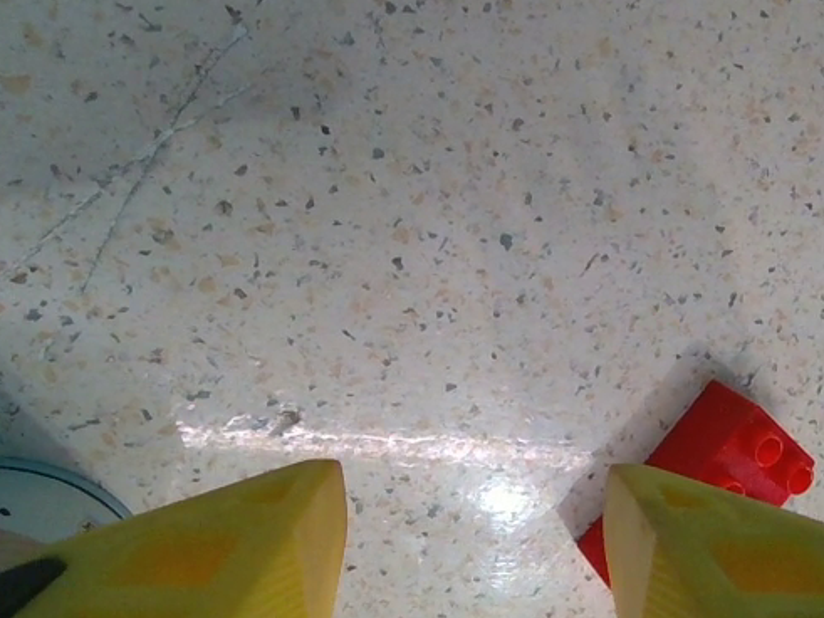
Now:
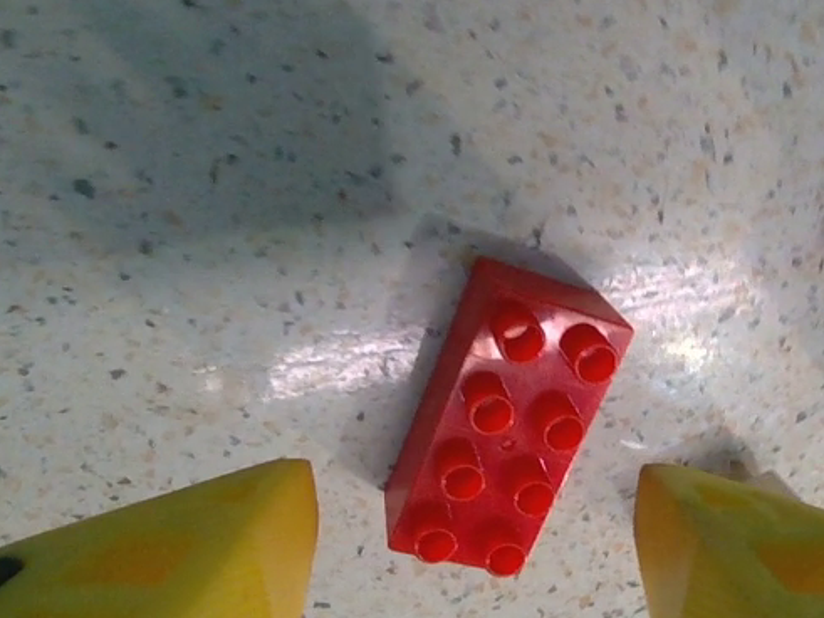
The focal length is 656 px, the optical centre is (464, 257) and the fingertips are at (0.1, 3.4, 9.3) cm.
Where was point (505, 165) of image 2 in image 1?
[752, 323]
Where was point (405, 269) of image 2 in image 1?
[668, 374]
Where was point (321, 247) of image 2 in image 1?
[627, 339]
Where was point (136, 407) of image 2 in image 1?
[448, 418]
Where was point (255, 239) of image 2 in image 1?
[591, 318]
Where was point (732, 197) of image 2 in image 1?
out of view
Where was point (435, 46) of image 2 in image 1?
[748, 232]
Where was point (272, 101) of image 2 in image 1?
[647, 230]
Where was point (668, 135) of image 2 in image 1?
out of view
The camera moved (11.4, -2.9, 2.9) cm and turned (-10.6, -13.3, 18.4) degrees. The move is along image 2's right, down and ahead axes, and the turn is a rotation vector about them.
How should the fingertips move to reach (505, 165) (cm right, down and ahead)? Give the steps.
In image 1: (752, 323)
Lens distortion: small
Corrected for the turn = (752, 323) rotated by (10.6, 13.3, -18.4) degrees = (948, 67)
Disparity in x = 948 - 505 = 443 px
Pixels from centre = 948 - 464 = 484 px
Depth = (focal length * move right - pixels from centre * move ahead) / disparity = (656 * 11.4 - 484 * 2.9) / 443 = (7478.4 - 1403.6) / 443 = 6074.8 / 443 = 13.7 cm
Right of the camera = (x - centre x) * depth / focal length = (505 - 464) * 13.7 / 656 = 0.9 cm
Down from the camera = (y - centre y) * depth / focal length = (165 - 257) * 13.7 / 656 = -1.9 cm
From the fingertips = (right, down, depth) - fingertips = (0.9, -1.9, 13.7) - (0.1, 3.4, 9.3) = (0.8, -5.3, 4.4) cm
Between the fingers? no
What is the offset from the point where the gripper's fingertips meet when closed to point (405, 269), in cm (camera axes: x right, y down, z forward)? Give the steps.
In image 1: (668, 374)
Lens distortion: small
Corrected for the turn = (668, 374) rotated by (10.6, 13.3, -18.4) degrees = (858, 156)
Disparity in x = 858 - 405 = 453 px
Pixels from centre = 858 - 464 = 394 px
Depth = (focal length * move right - pixels from centre * move ahead) / disparity = (656 * 11.4 - 394 * 2.9) / 453 = (7478.4 - 1142.6) / 453 = 6335.8 / 453 = 14.0 cm
Right of the camera = (x - centre x) * depth / focal length = (405 - 464) * 14.0 / 656 = -1.3 cm
Down from the camera = (y - centre y) * depth / focal length = (269 - 257) * 14.0 / 656 = 0.3 cm
From the fingertips = (right, down, depth) - fingertips = (-1.3, 0.3, 14.0) - (0.1, 3.4, 9.3) = (-1.4, -3.1, 4.7) cm
Between the fingers? no
